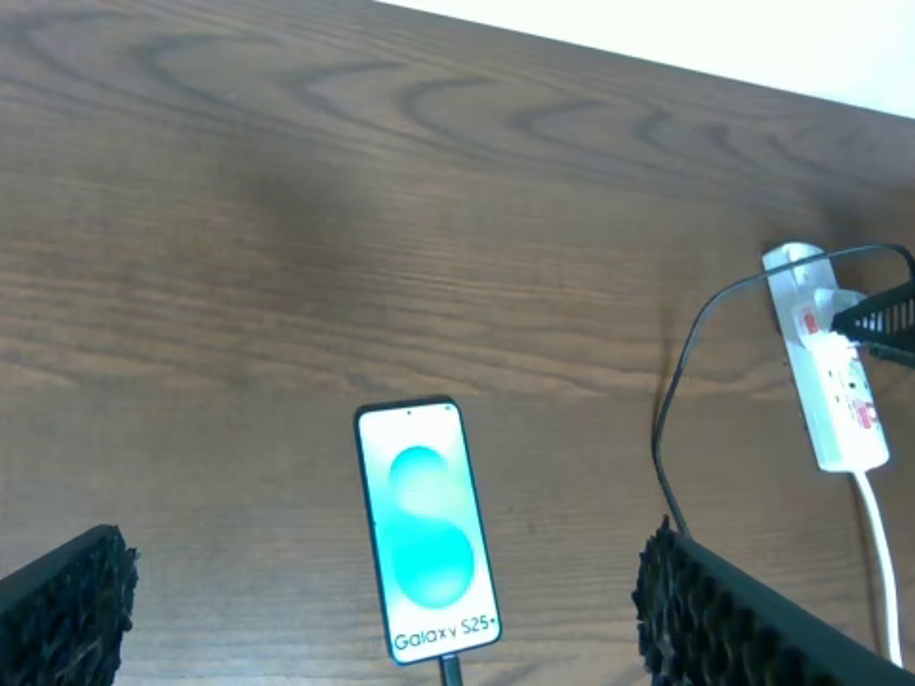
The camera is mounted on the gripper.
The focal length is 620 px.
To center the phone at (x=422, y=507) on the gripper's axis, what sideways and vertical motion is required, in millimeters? Right: 20 millimeters, then down: 201 millimeters
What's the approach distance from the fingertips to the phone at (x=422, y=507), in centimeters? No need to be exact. 24 centimeters
